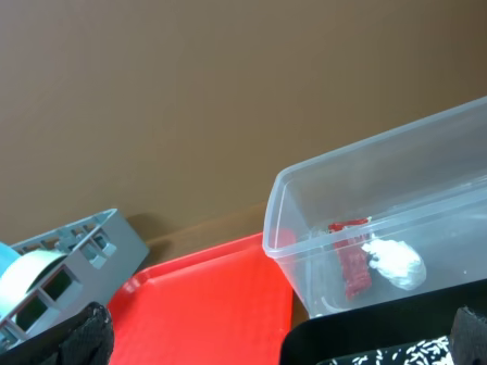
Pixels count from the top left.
> I need the distance from the fingertips to the red tray at pixel (201, 309).
(1) 54.0 cm (2) 37.0 cm
2
